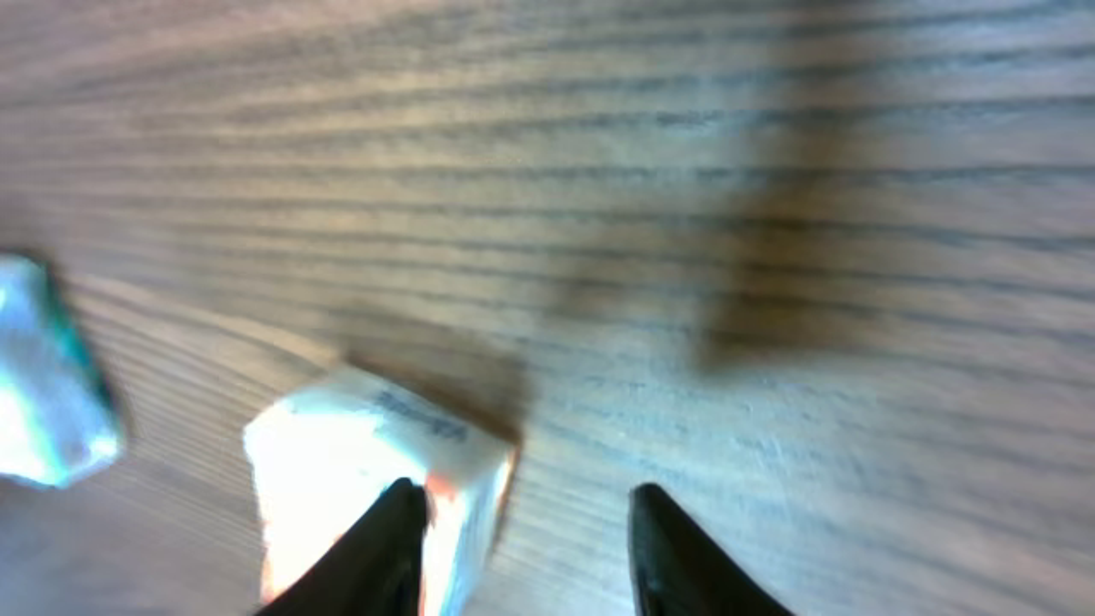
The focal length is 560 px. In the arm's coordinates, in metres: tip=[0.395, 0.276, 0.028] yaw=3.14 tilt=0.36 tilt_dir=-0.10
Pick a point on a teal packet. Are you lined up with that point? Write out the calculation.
Teal packet: pixel (59, 418)
Spot straight below the gripper: (595, 408)
Gap right in the image ~ -0.177 m
Gap up in the image ~ -0.035 m
Image right, in the arm's axes = (cos(yaw), sin(yaw)) = (cos(3.14), sin(3.14)) = (-1.000, 0.002)
Image up, in the arm's axes = (-sin(yaw), cos(yaw)) = (-0.002, -1.000)
Move = gap right * image right + gap up * image up = -0.177 * (-1.000, 0.002) + (-0.035) * (-0.002, -1.000) = (0.177, 0.035) m
Goal = tip + move = (0.395, 0.276) + (0.177, 0.035) = (0.572, 0.311) m
Distance to move = sqrt(0.177**2 + 0.035**2) = 0.180 m
Lined up (within 0.02 m)? 0.180 >= 0.02, so no
